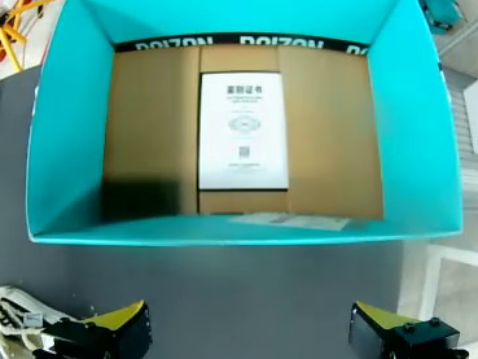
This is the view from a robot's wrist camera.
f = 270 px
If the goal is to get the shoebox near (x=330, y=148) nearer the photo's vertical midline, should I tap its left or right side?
right
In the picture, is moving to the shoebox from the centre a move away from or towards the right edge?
towards
